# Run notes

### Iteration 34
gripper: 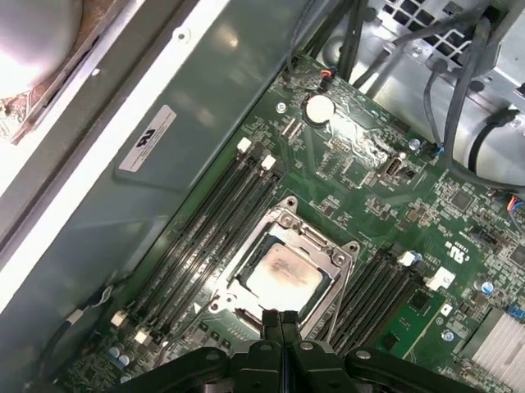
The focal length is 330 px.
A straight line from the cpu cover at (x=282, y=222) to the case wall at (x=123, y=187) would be 12.1 cm long.
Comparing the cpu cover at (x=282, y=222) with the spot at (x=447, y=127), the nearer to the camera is the spot at (x=447, y=127).
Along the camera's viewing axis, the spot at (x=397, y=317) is 22.4 cm out.
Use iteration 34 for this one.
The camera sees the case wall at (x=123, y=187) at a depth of 13.7 cm.
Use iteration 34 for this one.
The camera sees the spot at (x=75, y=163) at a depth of 8.9 cm.

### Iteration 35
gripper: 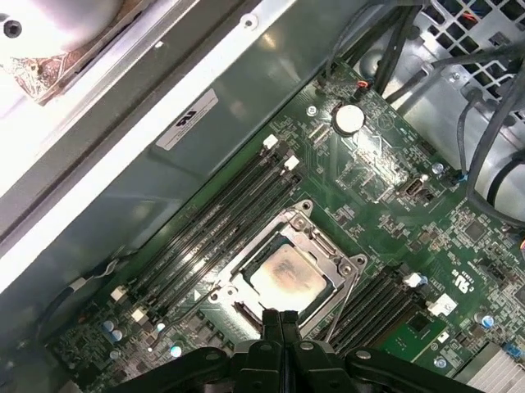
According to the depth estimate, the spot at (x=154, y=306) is 23.0 cm from the camera.
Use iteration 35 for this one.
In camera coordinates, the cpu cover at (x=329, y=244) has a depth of 23.0 cm.
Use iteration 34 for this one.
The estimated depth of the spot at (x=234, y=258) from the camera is 23.6 cm.
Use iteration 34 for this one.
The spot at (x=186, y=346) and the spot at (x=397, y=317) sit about 15.1 cm from each other.
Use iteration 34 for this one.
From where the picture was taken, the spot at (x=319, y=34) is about 25.2 cm away.
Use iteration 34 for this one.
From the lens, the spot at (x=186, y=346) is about 23.6 cm away.
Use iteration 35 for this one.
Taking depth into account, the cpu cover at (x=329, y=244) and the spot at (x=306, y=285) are 3.2 cm apart.
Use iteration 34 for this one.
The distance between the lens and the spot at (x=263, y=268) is 22.7 cm.
